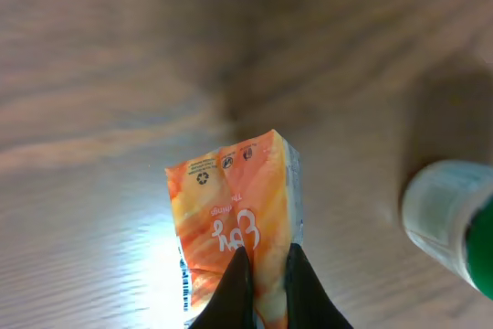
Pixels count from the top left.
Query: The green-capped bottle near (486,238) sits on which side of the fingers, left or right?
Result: right
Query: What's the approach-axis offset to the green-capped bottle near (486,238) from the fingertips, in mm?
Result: 44 mm
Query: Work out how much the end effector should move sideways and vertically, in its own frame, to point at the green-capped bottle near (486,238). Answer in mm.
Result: 108 mm right, 22 mm down
